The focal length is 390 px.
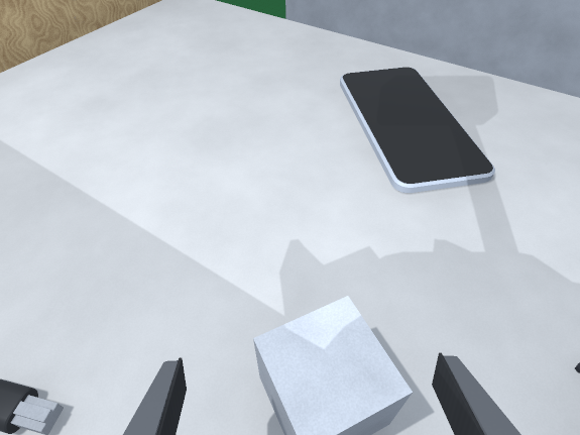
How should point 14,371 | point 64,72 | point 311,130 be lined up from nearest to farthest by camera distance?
1. point 14,371
2. point 311,130
3. point 64,72

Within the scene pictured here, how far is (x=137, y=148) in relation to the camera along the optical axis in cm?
29.8

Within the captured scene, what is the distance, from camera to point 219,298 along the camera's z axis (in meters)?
0.212

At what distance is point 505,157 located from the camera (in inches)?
11.39

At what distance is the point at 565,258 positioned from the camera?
230 mm

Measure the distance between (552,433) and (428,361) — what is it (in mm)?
55

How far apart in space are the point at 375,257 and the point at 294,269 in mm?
49

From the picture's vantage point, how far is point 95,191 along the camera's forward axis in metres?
0.267

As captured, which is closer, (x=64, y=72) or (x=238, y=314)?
(x=238, y=314)

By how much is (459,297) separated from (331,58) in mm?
274

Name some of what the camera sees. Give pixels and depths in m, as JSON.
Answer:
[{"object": "plug", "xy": [6, 406], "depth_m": 0.164}, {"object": "phone", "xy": [414, 131], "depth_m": 0.297}, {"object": "block", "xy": [329, 381], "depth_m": 0.141}]

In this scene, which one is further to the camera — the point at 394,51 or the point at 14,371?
the point at 394,51

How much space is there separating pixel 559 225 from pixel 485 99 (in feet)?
0.466

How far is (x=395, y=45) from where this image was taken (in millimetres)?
681

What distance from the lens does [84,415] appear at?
173 mm

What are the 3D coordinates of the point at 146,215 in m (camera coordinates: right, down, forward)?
(-0.093, -0.001, 0.252)

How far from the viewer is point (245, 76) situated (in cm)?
36.9

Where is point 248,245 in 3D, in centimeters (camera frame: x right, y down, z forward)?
(-2.5, 1.7, 23.6)
